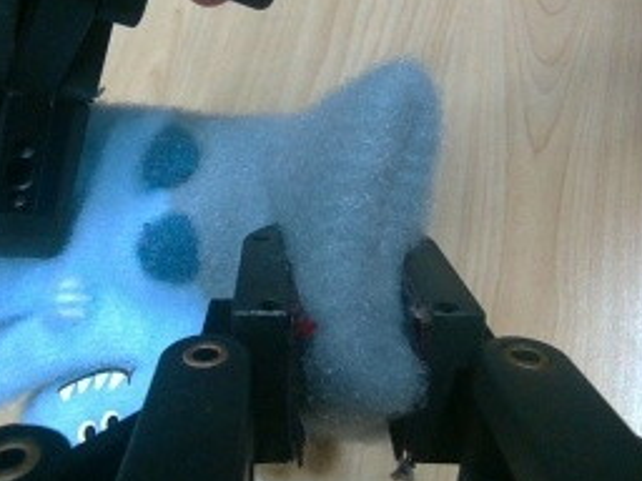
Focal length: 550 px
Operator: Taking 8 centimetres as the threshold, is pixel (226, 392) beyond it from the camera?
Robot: no
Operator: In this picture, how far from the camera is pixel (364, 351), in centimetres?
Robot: 8.1 centimetres
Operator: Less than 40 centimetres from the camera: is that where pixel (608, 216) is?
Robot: yes
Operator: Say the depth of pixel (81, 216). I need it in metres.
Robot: 0.123 metres
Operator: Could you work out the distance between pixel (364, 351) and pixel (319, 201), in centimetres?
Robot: 2.8 centimetres
